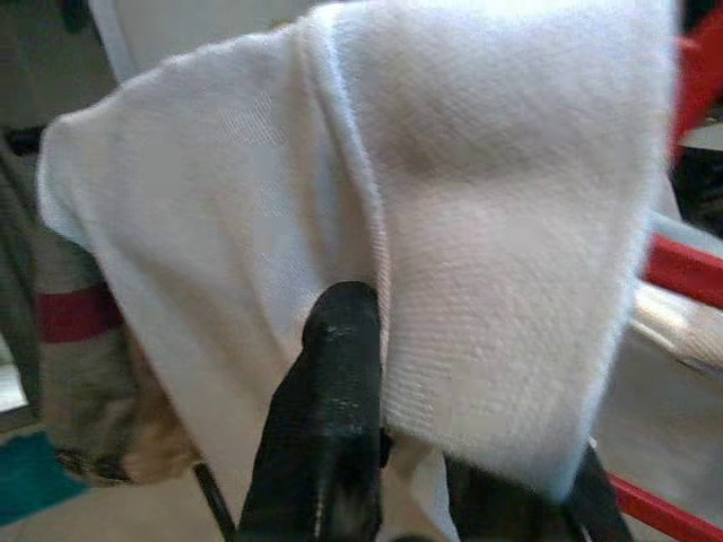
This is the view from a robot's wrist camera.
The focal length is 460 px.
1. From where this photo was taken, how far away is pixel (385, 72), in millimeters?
69 mm
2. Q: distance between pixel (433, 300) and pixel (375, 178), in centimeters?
2.1 cm
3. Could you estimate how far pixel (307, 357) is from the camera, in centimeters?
6.9 cm
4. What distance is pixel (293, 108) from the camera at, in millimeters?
82 mm
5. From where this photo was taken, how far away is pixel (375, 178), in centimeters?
7.4 cm
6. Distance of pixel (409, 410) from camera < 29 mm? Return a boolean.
false
